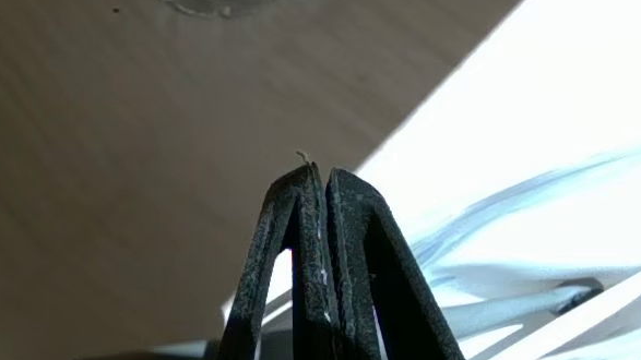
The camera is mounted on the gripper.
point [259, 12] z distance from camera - 26.8 cm
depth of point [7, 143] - 22.5 cm
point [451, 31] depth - 28.3 cm
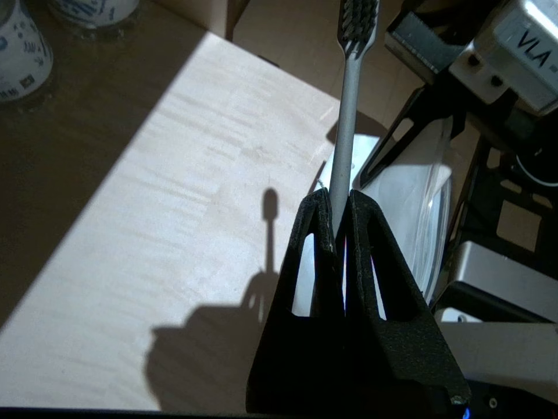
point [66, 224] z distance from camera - 27.8 cm
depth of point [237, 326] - 28.0 cm
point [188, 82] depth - 33.1 cm
